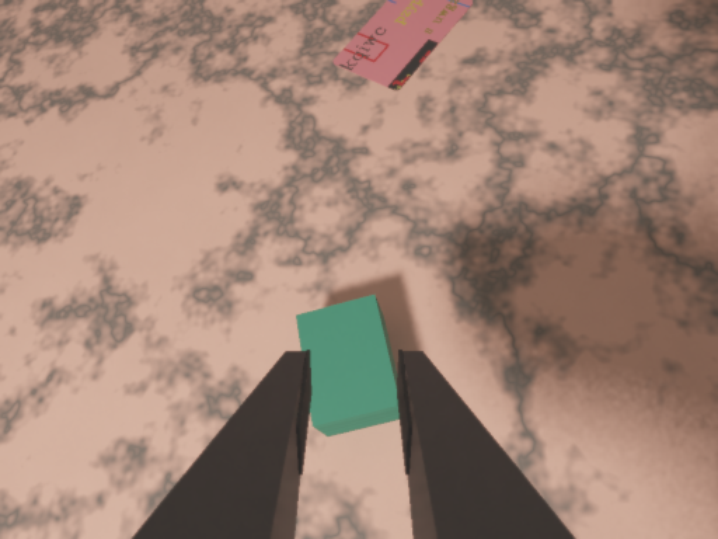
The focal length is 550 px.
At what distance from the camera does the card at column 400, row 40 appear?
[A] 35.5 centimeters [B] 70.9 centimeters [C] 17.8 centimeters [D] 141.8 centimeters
A
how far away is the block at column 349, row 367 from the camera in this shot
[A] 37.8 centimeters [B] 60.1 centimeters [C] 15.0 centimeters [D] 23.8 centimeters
D
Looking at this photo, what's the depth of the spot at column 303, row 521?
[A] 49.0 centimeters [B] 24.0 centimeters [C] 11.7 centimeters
B
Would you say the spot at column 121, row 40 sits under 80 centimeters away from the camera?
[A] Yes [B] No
A
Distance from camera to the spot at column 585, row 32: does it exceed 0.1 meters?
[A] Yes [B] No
A
